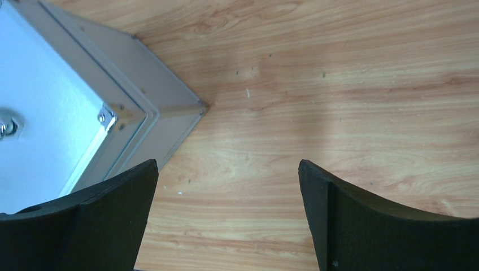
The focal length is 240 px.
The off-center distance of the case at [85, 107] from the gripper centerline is 109 mm left.
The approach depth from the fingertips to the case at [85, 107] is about 50 mm.
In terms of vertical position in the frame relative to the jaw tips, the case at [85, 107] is further up.
